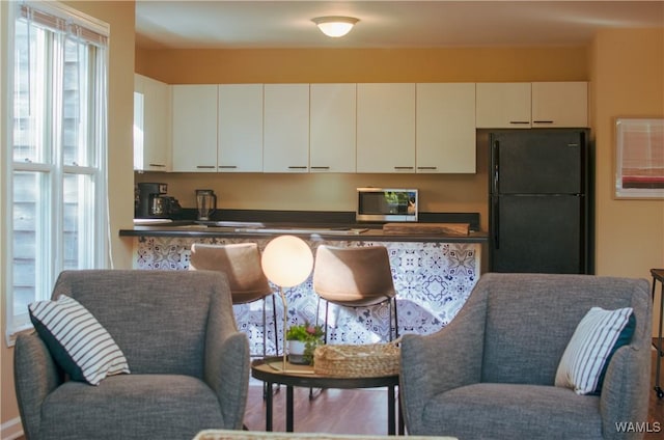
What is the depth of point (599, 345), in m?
3.058
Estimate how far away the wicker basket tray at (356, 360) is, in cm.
322.3
